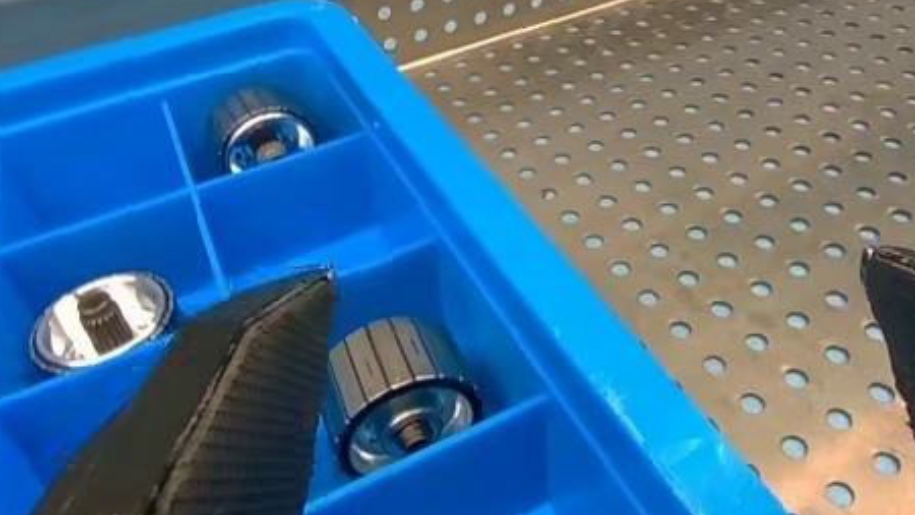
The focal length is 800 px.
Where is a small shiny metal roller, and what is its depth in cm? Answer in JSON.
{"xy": [259, 125], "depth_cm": 25.3}
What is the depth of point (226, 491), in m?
0.069
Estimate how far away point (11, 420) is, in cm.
16.5
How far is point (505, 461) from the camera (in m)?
0.162
